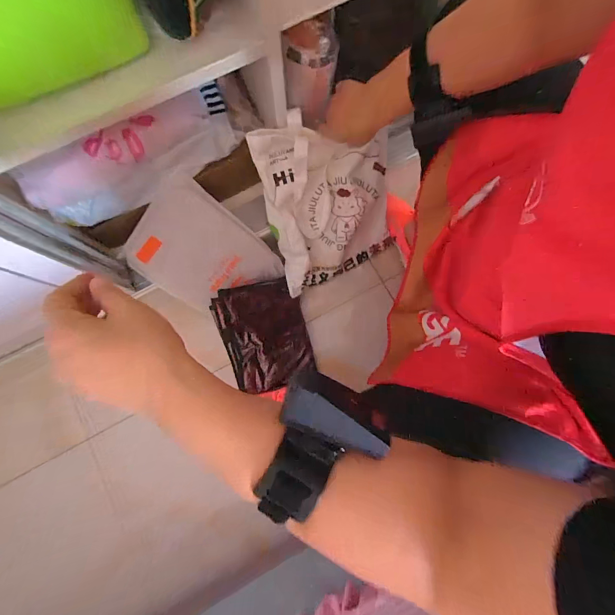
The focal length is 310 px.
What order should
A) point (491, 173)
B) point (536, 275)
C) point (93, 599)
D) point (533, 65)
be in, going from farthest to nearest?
point (93, 599) → point (491, 173) → point (533, 65) → point (536, 275)

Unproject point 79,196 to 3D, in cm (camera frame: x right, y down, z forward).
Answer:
(-36.7, -17.9, 49.5)

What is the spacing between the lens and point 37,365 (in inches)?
26.61

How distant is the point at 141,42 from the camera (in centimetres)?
37.1

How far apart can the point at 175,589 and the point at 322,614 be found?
408 millimetres

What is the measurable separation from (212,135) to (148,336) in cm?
48.3

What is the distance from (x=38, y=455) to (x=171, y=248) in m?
0.511

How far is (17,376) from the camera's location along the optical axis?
2.141ft

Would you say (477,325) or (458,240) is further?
(458,240)

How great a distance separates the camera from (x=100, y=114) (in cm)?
38.2

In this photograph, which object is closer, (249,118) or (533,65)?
(533,65)

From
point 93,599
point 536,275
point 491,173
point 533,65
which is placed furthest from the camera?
point 93,599

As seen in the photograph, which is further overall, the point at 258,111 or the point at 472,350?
the point at 258,111

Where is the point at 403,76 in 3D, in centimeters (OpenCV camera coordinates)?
(11.6, -27.9, 37.0)

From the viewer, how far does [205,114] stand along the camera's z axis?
1.735ft

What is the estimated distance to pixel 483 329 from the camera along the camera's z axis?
1.177 ft

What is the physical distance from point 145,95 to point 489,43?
39.5 centimetres

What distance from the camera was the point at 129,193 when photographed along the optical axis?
544 mm

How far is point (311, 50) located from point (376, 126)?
154 mm

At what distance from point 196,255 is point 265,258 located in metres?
0.145

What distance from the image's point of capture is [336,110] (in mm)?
493

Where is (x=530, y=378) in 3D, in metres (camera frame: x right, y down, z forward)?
(0.220, 0.070, 0.304)

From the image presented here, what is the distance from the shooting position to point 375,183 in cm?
63.5
